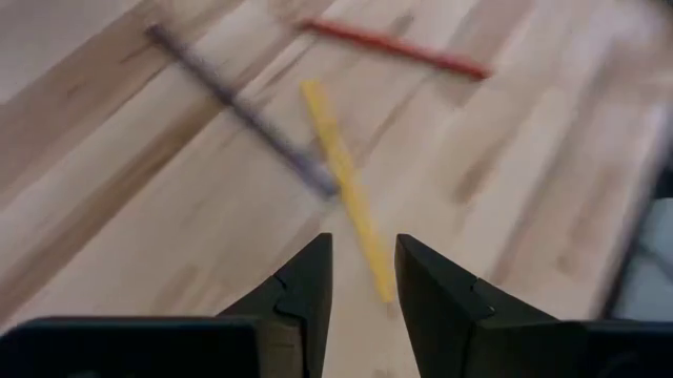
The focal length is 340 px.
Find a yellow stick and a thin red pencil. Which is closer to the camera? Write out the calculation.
Yellow stick: pixel (340, 163), depth ≈ 24.2 cm
Thin red pencil: pixel (376, 41), depth ≈ 26.8 cm
Compare the depths: 24.2 < 26.8
Answer: yellow stick
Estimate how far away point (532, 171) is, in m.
0.29
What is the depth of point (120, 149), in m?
0.21
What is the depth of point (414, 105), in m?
0.27
